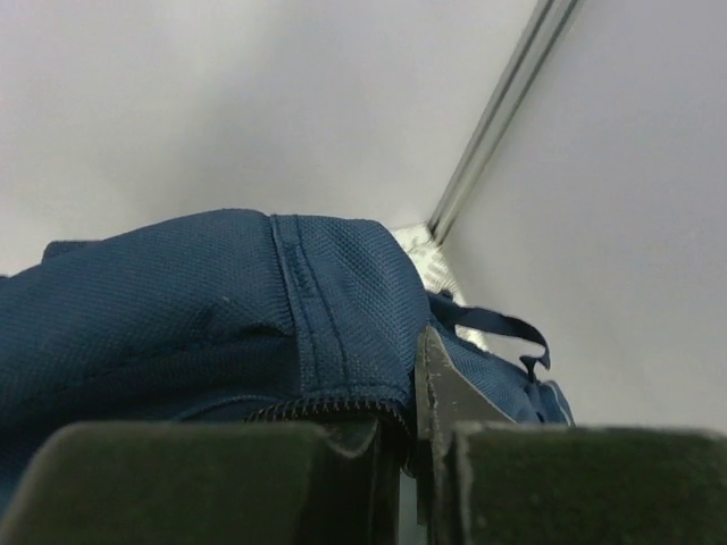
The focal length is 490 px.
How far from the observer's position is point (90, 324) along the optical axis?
112 mm

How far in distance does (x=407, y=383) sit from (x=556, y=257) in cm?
51.3

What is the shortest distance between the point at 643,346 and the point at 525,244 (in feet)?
0.63

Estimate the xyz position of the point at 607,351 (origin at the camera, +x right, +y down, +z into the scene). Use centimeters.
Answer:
(26.9, 8.7, 51.6)

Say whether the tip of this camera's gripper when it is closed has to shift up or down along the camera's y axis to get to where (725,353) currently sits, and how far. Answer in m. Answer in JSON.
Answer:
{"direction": "down", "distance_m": 0.050}

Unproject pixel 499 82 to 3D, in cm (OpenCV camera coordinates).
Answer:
(15.6, -21.8, 55.2)

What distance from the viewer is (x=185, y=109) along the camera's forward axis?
1.479 feet

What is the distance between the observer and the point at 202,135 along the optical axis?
0.48 meters

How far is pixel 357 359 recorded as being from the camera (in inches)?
4.33

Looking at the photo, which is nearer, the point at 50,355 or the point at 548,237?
the point at 50,355

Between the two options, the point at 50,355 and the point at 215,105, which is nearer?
the point at 50,355

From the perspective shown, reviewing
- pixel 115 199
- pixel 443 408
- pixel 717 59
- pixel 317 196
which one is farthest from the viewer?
pixel 317 196

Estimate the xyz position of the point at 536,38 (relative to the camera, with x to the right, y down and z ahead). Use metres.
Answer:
(0.180, -0.243, 0.494)

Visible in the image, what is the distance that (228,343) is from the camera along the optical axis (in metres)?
0.11

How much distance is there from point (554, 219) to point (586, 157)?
8.6 centimetres

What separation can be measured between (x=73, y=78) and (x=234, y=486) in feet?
1.47

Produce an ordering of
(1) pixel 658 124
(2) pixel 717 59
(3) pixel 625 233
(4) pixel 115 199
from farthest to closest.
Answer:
(4) pixel 115 199 → (3) pixel 625 233 → (1) pixel 658 124 → (2) pixel 717 59

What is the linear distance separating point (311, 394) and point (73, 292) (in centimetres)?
5.9

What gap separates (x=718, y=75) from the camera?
35.3 centimetres

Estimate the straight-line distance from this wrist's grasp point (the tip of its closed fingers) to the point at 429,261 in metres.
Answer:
0.61

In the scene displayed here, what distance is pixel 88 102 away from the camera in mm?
414

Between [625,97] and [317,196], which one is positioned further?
[317,196]

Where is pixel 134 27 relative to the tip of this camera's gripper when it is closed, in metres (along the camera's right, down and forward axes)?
(-0.180, -0.198, 0.226)

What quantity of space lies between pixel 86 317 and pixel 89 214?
466 millimetres

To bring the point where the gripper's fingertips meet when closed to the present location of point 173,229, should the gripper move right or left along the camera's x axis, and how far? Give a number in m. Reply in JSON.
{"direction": "left", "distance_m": 0.061}

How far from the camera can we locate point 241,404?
11.3 centimetres

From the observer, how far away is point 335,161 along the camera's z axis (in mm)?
579
